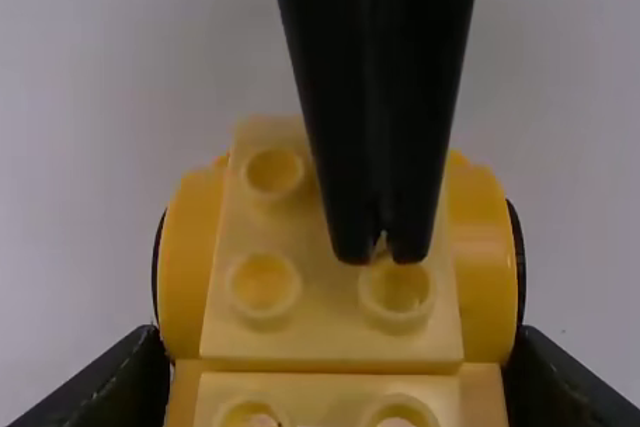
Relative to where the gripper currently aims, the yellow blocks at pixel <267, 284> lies 0.008m left and 0.028m up.
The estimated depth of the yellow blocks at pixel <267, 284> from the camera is 0.070m.
